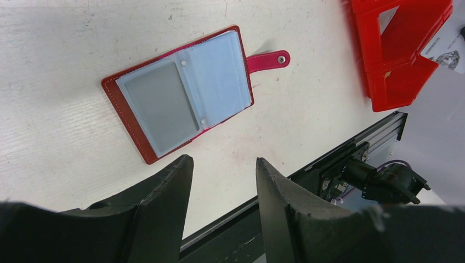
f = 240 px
For the fingers to line up with the short pink-red strap, the hand should shift 54 mm right.
Moving straight along its axis, the tool tip reaches the level of the short pink-red strap after 176 mm.
